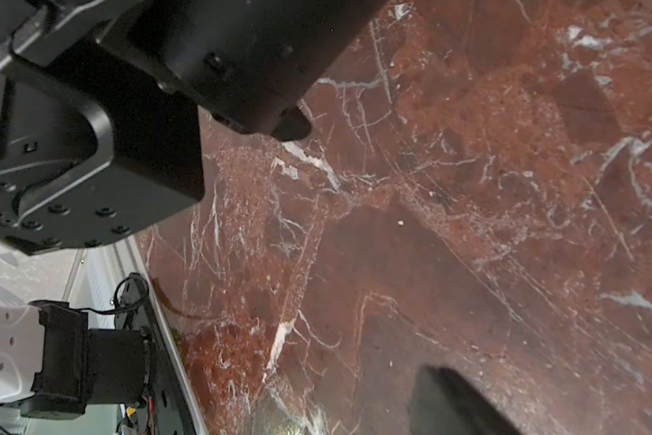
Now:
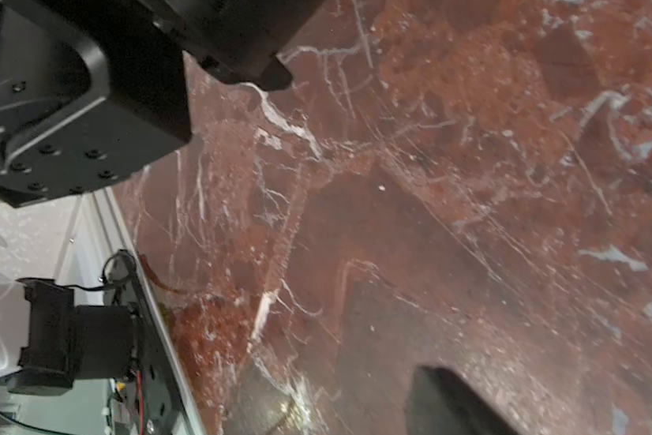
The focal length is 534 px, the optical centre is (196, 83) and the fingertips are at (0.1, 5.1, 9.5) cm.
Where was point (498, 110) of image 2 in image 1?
[518, 151]
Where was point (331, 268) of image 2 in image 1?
[349, 300]
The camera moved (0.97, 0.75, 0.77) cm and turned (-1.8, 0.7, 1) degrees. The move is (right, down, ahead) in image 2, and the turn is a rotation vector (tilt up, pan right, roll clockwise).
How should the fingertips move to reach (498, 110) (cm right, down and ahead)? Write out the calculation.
Same point in image 1: (518, 151)
Lens distortion: small, but non-square pixels can throw off triangulation
Depth ≈ 25.0 cm
Right of the camera = (x - centre x) · depth / focal length = (498 - 196) · 25.0 / 534 = 14.1 cm
Down from the camera = (y - centre y) · depth / focal length = (110 - 83) · 25.0 / 534 = 1.3 cm
From the fingertips = (right, down, depth) - fingertips = (14.1, 1.3, 25.0) - (0.1, 5.1, 9.5) = (14.0, -3.8, 15.5) cm
Between the fingers? no
